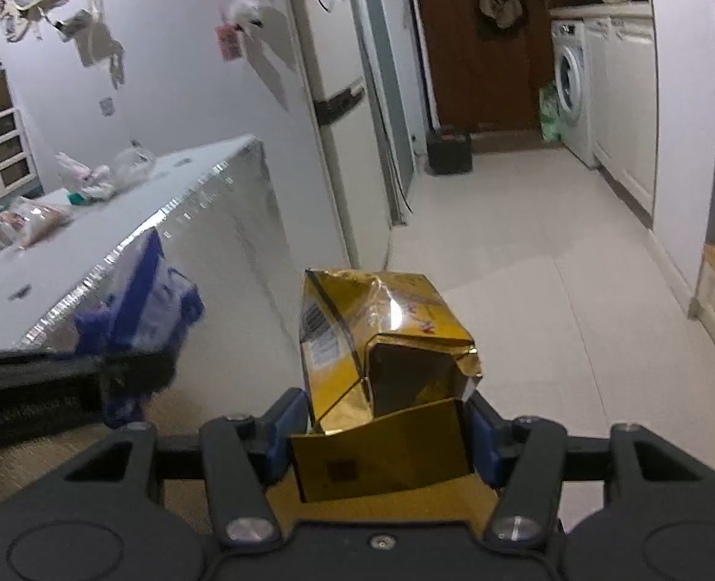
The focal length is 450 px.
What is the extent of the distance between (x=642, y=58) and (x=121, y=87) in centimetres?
180.6

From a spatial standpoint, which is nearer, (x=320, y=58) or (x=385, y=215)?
(x=320, y=58)

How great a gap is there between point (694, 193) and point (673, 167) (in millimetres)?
178

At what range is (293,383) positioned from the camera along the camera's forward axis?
24.69 inches

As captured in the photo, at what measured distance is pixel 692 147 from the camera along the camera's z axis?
1.014 m

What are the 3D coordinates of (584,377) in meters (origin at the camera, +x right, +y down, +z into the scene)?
(0.602, 0.234, 1.088)

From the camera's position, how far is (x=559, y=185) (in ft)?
7.074

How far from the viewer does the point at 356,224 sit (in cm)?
142.2

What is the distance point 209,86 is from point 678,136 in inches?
56.21

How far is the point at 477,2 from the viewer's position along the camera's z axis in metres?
2.558

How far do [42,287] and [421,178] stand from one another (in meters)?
2.424

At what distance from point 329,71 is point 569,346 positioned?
1.052 m

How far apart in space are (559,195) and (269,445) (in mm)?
2253

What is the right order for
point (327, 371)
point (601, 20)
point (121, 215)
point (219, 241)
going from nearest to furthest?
point (327, 371) < point (121, 215) < point (219, 241) < point (601, 20)

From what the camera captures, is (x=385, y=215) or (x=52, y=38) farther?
(x=385, y=215)

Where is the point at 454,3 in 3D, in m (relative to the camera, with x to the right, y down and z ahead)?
(0.626, -1.949, 2.592)

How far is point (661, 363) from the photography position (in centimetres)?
104.1

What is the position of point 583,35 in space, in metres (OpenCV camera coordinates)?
(1.141, -1.321, 1.854)

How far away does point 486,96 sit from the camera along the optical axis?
2.903m

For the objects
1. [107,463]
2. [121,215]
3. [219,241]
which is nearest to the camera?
[107,463]

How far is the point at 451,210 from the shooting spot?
212.7 cm

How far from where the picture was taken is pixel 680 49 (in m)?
0.936

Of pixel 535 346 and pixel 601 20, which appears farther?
pixel 601 20
